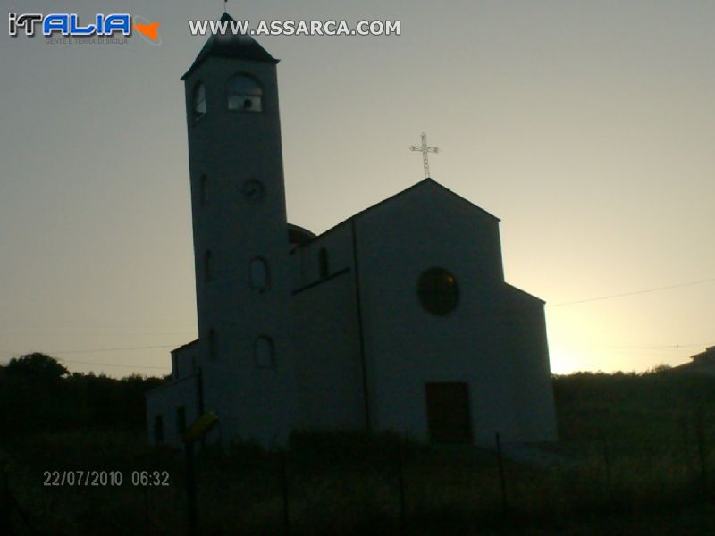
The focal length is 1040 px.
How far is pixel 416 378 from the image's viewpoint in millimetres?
31719

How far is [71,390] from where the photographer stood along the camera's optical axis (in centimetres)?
5781

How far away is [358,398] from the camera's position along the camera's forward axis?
3166cm

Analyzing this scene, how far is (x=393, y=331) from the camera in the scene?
104ft

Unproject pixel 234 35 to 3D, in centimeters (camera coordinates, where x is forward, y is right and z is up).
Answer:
(3250, -383, 726)

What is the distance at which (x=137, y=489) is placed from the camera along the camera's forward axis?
19094 mm

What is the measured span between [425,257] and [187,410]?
919 centimetres

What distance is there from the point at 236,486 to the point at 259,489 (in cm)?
50

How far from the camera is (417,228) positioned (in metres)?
32.8

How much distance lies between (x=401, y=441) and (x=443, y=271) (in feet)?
20.1

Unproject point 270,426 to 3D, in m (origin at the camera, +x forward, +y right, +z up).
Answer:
(30.31, -2.54, -4.62)

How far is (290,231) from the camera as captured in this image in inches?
1581

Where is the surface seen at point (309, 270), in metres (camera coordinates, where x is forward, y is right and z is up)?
(35.12, -1.61, -0.08)

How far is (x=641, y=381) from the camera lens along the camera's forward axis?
166 feet

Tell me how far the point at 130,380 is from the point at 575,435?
3300 cm

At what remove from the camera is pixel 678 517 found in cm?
1791

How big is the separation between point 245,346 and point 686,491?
14786 mm

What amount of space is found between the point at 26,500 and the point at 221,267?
48.5 feet
